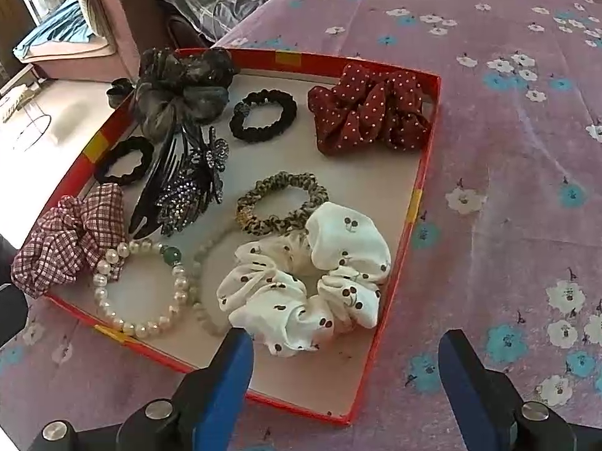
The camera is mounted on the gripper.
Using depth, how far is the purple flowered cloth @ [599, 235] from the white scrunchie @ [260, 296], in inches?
9.1 inches
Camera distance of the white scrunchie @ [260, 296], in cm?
17.9 centimeters
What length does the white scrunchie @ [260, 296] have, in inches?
3.5 inches
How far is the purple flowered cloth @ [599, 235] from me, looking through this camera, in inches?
9.1 inches
